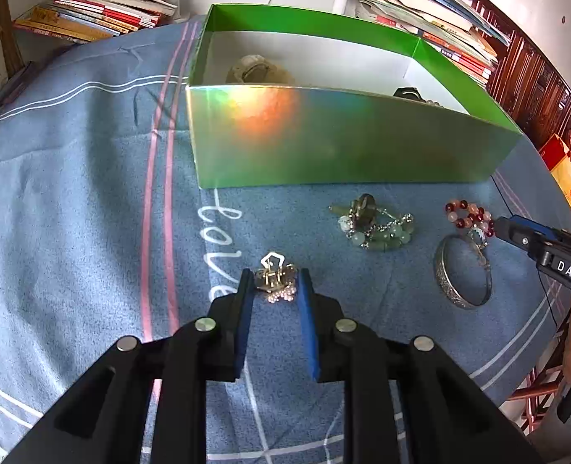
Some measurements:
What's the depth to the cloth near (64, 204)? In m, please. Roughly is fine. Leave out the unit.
0.13

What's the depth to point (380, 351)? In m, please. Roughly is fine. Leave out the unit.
0.07

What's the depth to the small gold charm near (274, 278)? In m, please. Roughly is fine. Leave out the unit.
0.13

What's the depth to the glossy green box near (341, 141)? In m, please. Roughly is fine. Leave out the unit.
0.14

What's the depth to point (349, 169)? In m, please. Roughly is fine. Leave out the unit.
0.16

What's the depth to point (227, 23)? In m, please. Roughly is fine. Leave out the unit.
0.21

